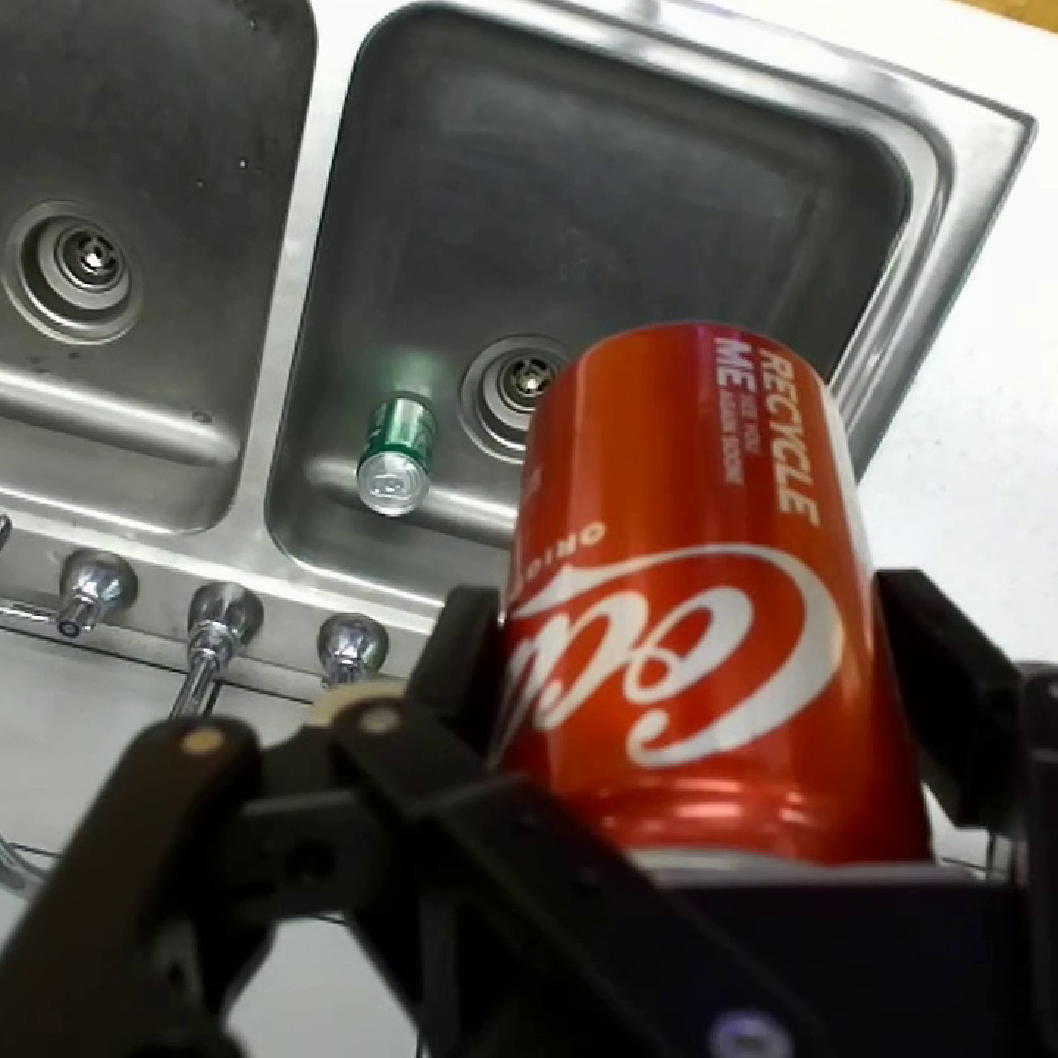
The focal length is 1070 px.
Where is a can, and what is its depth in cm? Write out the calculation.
Location: (686, 589)
Endpoints: (507, 593), (875, 593)
Span in the image = 875 - 507 = 368 px
Real span ≈ 5.1 cm
Distance from the camera = focal length * real span / span in the image = 1070 * 5.1 / 368 = 14.8 cm
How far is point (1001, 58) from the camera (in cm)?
62.1
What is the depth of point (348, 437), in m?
0.894
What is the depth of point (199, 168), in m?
0.808
